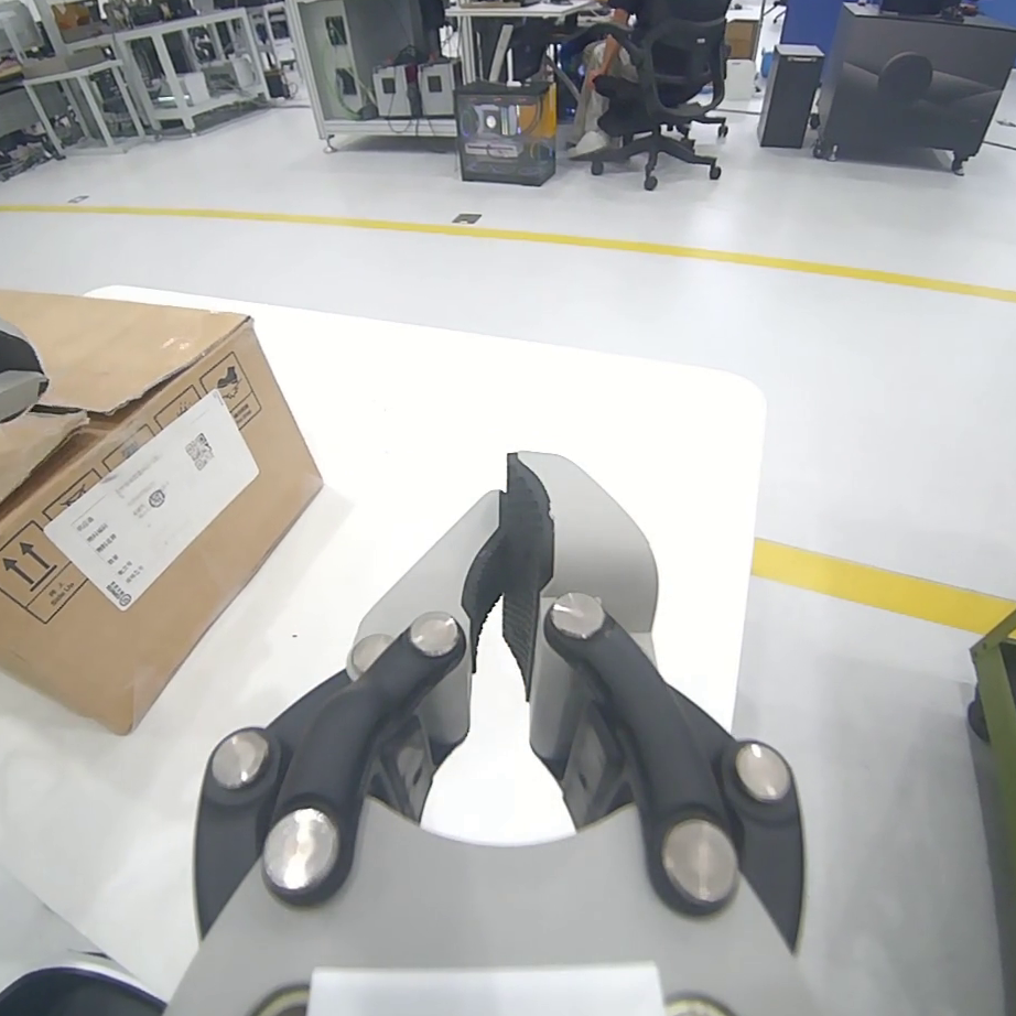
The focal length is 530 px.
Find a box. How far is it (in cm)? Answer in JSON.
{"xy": [162, 403], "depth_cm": 31.2}
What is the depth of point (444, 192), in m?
2.669
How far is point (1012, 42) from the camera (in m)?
2.095
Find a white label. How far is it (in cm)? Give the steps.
Pixel: (132, 525)
Endpoints: (81, 571), (241, 437)
Span in pixels = sqrt((241 - 81)**2 + (571 - 437)**2) = 209 px
Physical span ~ 12.6 cm
Distance = focal length * physical span / span in pixels = 530 * 12.6 / 209 = 32.0 cm
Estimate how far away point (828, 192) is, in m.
2.448
